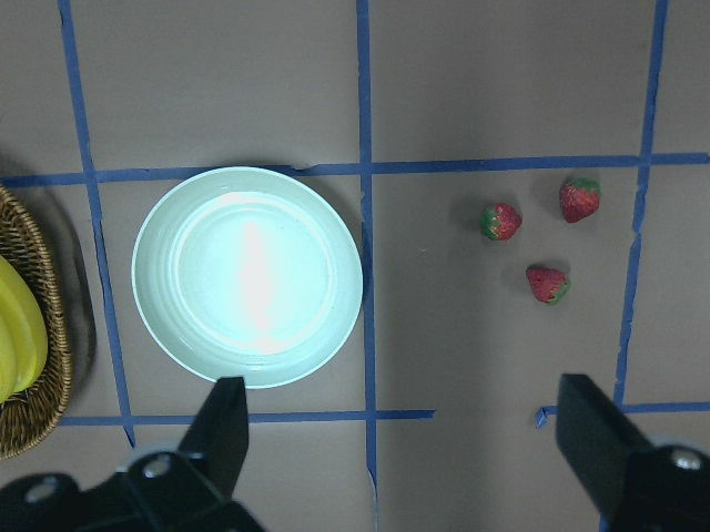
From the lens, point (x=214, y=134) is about 43.7 cm away.
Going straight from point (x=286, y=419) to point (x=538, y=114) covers 35.9 cm.
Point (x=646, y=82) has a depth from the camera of 42.7 cm.
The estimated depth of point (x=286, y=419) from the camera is 50.2 cm.
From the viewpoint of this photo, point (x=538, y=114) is 43.3 cm away.
